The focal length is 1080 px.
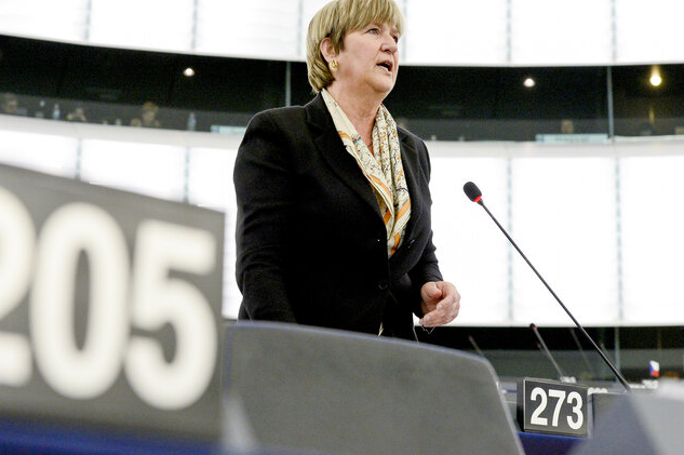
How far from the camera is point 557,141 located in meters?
11.8

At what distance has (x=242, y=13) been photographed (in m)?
11.7

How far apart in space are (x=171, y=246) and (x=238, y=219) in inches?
59.9

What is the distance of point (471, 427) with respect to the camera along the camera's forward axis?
1161mm

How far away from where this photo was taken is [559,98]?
11925 mm

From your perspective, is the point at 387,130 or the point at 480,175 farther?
the point at 480,175

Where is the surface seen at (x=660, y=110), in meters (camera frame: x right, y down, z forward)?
(3.48, -1.27, 11.87)

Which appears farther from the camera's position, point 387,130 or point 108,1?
point 108,1

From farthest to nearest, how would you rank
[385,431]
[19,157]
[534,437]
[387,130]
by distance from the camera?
[19,157], [534,437], [387,130], [385,431]

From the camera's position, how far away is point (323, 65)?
2414 millimetres

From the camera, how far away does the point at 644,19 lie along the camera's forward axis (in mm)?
11769

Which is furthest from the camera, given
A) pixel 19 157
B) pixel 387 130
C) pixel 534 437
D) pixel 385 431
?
pixel 19 157

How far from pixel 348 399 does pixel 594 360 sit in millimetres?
10061

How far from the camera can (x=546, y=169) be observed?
11.8 metres

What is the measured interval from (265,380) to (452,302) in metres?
1.10

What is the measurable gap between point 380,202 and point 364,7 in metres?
0.45

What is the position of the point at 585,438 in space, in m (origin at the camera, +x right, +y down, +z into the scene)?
(0.73, 0.63, 3.25)

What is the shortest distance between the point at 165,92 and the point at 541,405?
8907mm

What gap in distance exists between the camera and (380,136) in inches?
91.2

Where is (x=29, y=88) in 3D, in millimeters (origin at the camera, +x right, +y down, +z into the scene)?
(-3246, -1449, 11135)

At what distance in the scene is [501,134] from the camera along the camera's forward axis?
1182 cm

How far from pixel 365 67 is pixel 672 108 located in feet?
33.4

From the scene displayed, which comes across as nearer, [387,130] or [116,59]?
[387,130]
